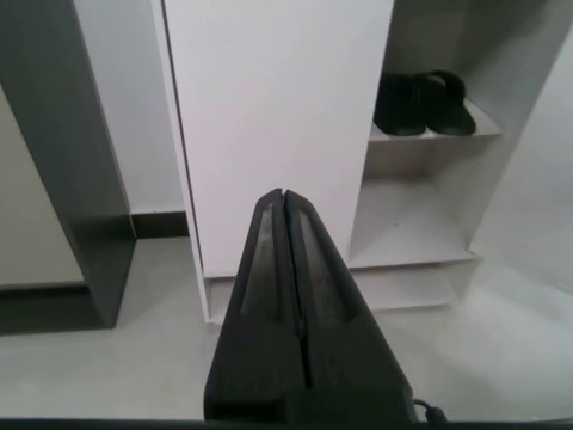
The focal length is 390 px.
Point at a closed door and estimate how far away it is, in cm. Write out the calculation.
Location: (277, 108)
Edge pixels: (185, 138), (367, 138)
Apparent size = 367 − 185 = 182 px
Actual size ≈ 22.5 cm
Depth = focal length × actual size ÷ apparent size = 390 × 22.5 ÷ 182 = 48.2 cm
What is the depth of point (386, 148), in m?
0.796
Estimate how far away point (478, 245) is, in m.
0.630
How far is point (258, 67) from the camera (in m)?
0.427
